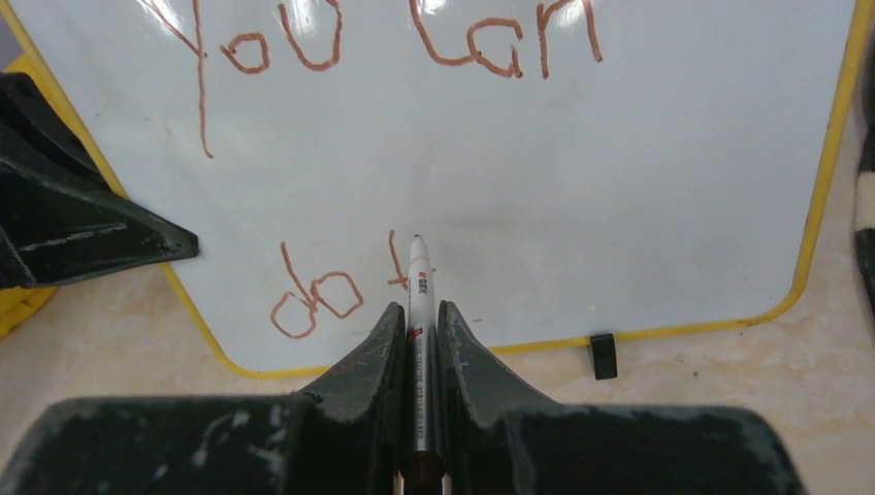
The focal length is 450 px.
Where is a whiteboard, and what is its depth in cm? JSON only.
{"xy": [308, 129], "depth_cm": 21.0}
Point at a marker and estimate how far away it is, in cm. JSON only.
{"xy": [423, 468], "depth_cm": 8.2}
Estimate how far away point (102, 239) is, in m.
0.238
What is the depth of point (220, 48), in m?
0.193
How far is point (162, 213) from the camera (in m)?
0.240
